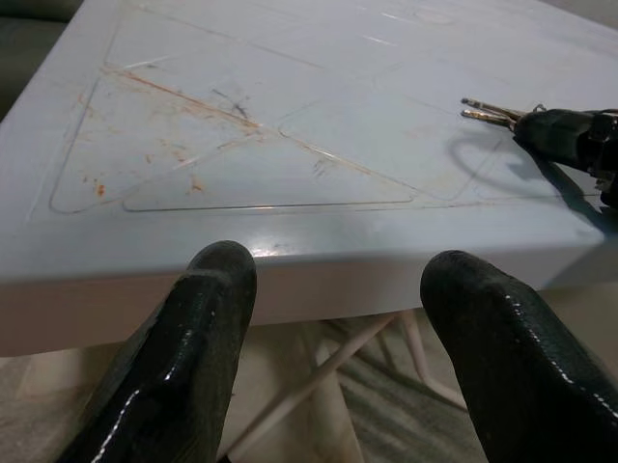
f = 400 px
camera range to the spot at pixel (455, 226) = 19 centimeters
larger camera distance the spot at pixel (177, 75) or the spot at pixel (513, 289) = the spot at pixel (177, 75)
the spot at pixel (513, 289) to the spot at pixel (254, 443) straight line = 83 centimeters
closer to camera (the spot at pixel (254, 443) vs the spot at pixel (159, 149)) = the spot at pixel (159, 149)
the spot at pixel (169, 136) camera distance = 21 centimeters
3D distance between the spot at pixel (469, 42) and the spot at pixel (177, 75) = 34 centimeters
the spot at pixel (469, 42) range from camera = 44 centimeters
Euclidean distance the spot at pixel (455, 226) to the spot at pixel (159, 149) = 15 centimeters
